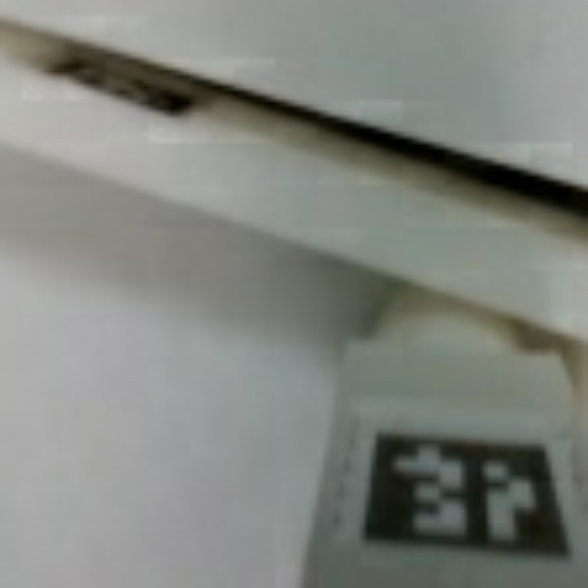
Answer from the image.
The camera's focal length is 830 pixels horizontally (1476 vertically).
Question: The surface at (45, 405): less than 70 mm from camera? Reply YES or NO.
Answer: NO

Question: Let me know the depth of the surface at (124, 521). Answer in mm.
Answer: 158 mm

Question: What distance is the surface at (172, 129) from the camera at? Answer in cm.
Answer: 12.3 cm

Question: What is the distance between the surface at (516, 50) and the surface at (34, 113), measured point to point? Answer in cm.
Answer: 6.9 cm

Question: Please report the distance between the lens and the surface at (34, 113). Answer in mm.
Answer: 127 mm

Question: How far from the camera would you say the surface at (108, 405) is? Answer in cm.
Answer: 15.7 cm

